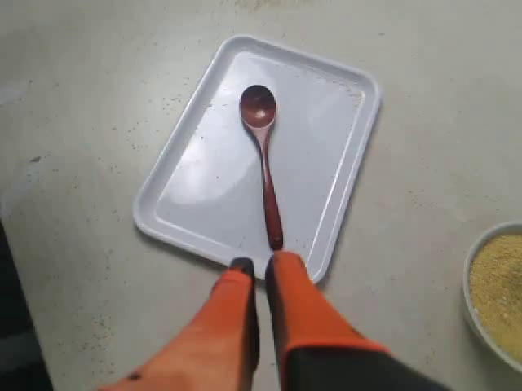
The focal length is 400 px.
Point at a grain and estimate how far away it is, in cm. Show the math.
Position in the image: (495, 276)
Opposite edges: (495, 237), (495, 343)
Size in the image = 343 − 237 = 106 px
Real size ≈ 8.8 cm
Depth = focal length × real size ÷ size in the image = 400 × 8.8 ÷ 106 = 33.2 cm
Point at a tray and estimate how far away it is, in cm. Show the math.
Position in the image: (198, 203)
Opposite edges: (173, 131), (351, 187)
Size in the image = √((351 − 173)² + (187 − 131)²) = 187 px
Real size ≈ 20.0 cm
Depth = focal length × real size ÷ size in the image = 400 × 20.0 ÷ 187 = 42.8 cm
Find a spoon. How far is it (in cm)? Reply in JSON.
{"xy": [258, 107], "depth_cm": 45.1}
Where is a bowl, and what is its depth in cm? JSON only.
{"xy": [514, 227], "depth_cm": 34.9}
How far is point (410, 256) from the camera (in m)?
0.391
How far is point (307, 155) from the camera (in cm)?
43.5
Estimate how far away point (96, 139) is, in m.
0.443
